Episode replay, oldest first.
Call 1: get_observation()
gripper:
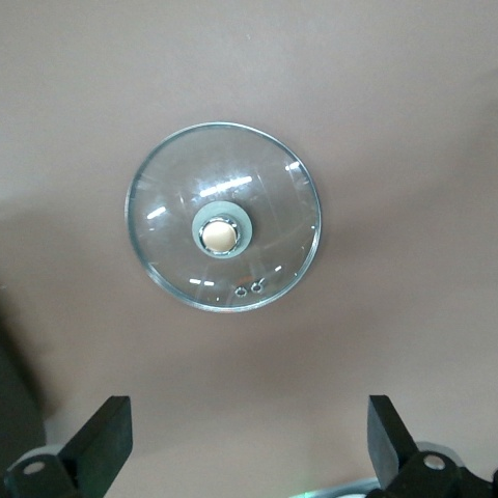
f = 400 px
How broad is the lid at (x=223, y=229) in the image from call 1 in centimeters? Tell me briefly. It measures about 23.9 centimeters.
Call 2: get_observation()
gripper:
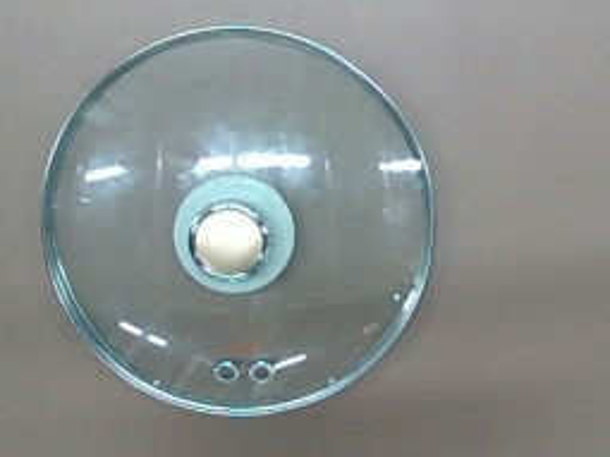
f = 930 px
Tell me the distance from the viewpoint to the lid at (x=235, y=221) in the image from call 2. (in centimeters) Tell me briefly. Maybe 51.3 centimeters.
